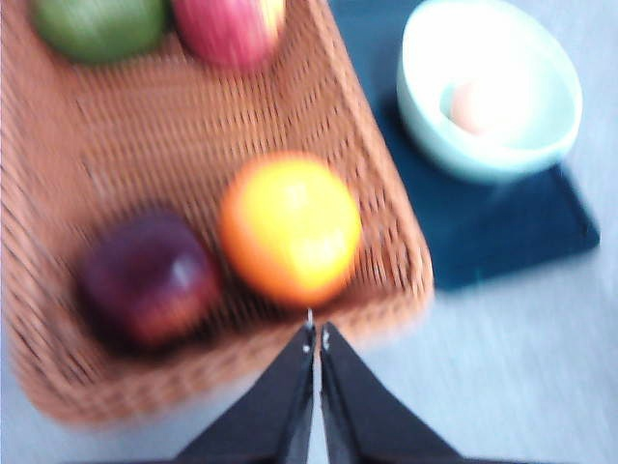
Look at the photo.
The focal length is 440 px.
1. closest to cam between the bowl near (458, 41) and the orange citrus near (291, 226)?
orange citrus
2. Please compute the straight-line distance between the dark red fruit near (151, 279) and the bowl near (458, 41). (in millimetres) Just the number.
301
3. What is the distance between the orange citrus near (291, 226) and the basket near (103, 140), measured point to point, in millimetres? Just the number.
143
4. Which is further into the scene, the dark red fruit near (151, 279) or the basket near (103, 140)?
basket
